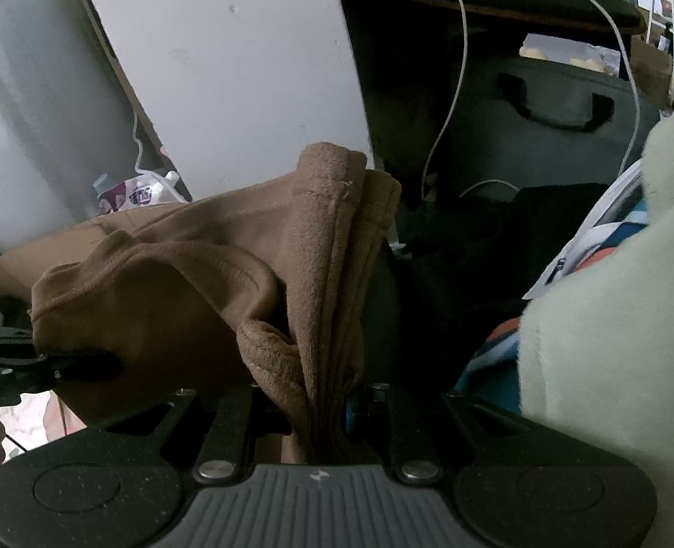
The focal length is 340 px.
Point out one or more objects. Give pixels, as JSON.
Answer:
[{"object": "brown garment", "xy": [214, 297]}]

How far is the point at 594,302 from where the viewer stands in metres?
0.082

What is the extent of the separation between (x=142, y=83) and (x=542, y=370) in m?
0.399

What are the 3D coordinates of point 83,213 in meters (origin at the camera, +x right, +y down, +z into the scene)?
(-0.490, -0.123, 0.538)

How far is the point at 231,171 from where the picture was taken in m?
0.377

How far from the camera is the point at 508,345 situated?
14.6 centimetres

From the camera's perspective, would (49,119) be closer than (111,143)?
Yes

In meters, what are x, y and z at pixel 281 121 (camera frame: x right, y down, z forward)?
(-0.056, -0.157, 0.331)

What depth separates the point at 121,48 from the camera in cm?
24.7

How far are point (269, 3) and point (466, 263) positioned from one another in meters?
0.337

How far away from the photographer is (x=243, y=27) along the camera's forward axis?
0.824ft

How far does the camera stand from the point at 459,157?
0.518 meters

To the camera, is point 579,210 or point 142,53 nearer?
point 142,53

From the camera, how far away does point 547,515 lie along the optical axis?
3.8 centimetres

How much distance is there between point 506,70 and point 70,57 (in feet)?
2.610

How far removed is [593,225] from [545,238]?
19.8 centimetres

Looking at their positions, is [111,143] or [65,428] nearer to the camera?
[65,428]

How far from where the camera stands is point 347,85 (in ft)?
0.985
